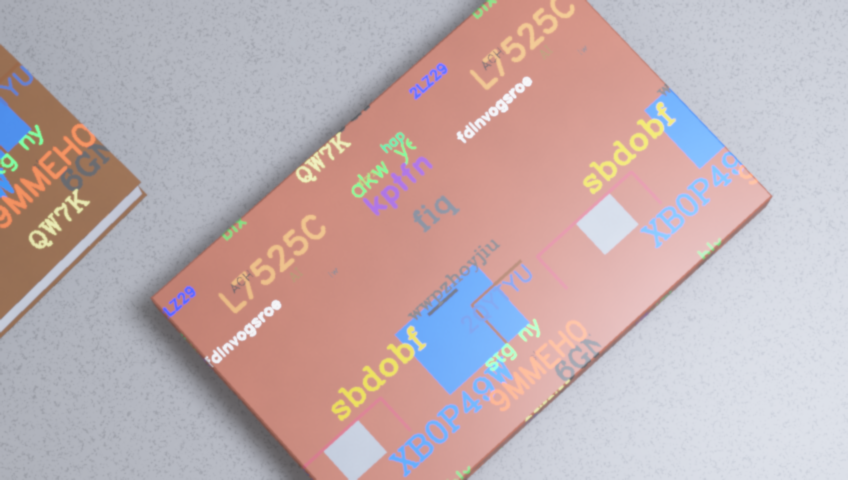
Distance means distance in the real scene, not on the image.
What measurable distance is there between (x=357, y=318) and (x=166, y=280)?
9.3 cm

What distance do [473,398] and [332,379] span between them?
6.2 centimetres

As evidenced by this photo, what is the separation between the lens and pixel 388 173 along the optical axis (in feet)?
4.09

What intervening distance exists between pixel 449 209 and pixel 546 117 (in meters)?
0.06

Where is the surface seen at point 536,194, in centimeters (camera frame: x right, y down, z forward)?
(5.0, -2.0, 124.6)

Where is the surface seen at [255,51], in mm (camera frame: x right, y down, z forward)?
(-77, -86, 1284)

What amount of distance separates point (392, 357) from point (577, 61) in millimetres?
157

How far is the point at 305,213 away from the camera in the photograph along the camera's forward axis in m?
1.24

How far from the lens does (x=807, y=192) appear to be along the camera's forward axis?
50.08 inches

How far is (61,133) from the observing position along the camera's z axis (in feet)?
4.09

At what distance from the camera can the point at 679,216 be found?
1.24 metres

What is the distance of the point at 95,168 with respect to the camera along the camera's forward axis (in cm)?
124.5

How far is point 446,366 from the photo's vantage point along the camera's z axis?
1.23 metres

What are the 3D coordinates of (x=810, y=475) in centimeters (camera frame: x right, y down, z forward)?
(17.1, 10.4, 124.9)

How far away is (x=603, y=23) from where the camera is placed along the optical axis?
1260 millimetres

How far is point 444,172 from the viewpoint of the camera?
124.8 centimetres

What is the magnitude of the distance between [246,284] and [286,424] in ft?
0.21

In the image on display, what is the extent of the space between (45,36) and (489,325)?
24.5 centimetres
